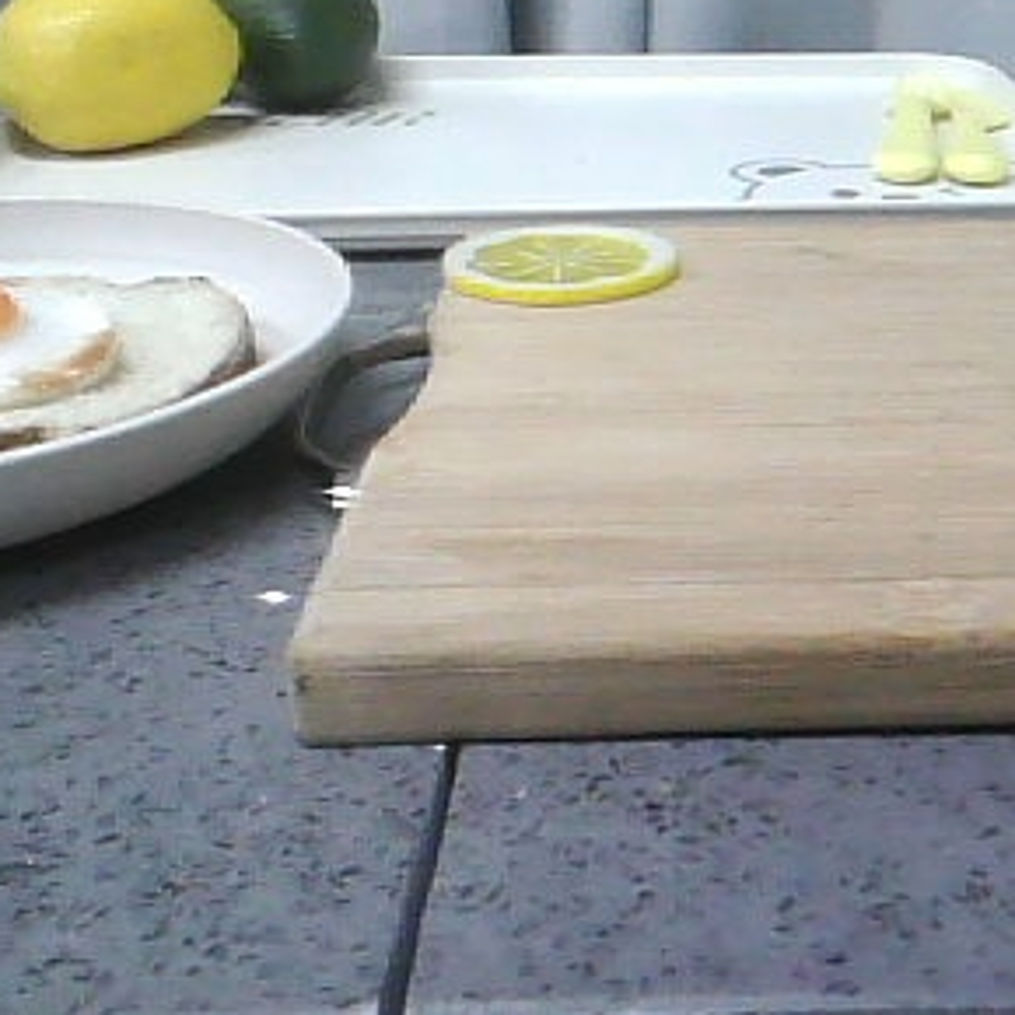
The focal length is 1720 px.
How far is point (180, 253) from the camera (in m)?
0.434
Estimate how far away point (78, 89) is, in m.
0.583
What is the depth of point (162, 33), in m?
0.598
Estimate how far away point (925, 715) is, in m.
0.259
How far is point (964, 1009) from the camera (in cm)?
20.8
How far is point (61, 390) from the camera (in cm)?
34.0
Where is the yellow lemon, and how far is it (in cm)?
(89, 57), 58.3 cm
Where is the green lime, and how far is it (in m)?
(306, 22), 0.650 m
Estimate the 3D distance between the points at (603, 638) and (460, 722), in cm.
2.5
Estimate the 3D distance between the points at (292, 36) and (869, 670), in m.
0.484
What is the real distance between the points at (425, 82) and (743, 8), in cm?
15.9
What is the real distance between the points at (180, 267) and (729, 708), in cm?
24.5
